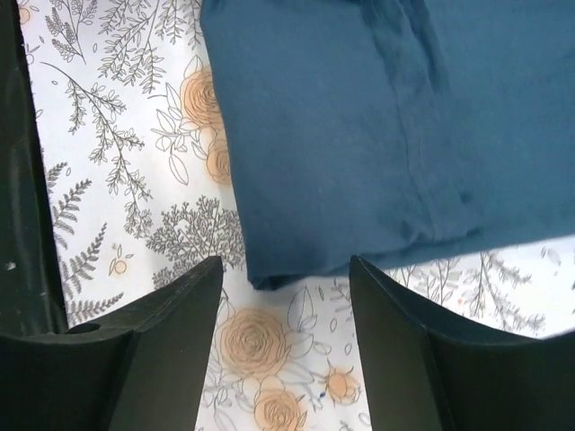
1. Quick sanity check: is the dark teal t-shirt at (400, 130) closer than 4 cm to the end effector tips? Format: JSON
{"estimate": false}
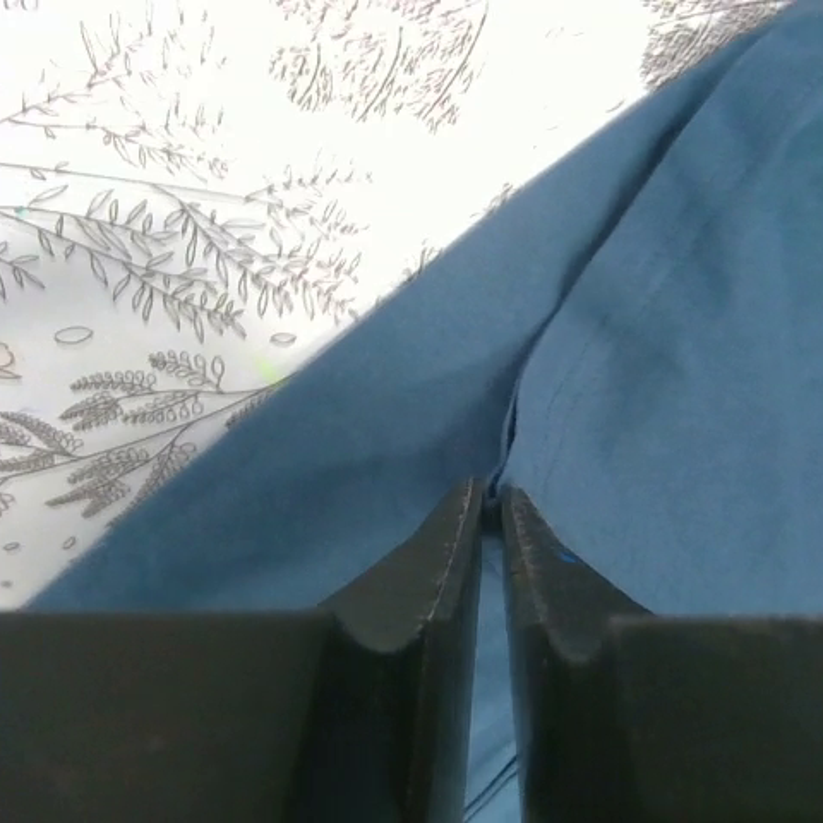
2. Quick sanity check: is the cloth at (751, 342) closer than 4 cm to the end effector tips? Format: JSON
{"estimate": false}
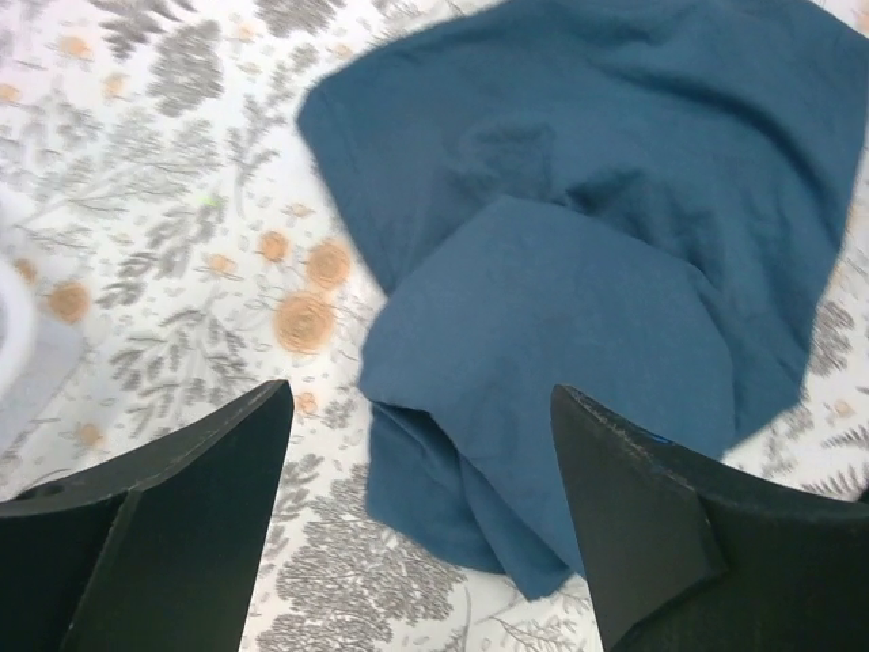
3. Quick sanity check: is the t-shirt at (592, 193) closer than 11 cm to the end effector tips? Format: JSON
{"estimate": false}
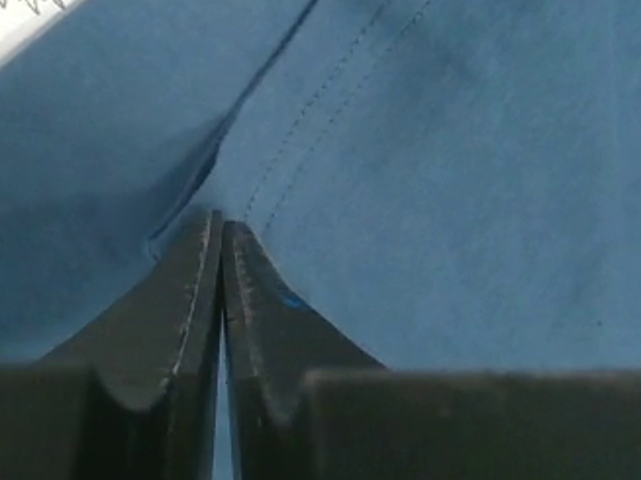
4. Quick sanity check: is the cloth at (506, 46) closer than 20 cm to the end effector tips? Format: JSON
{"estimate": true}
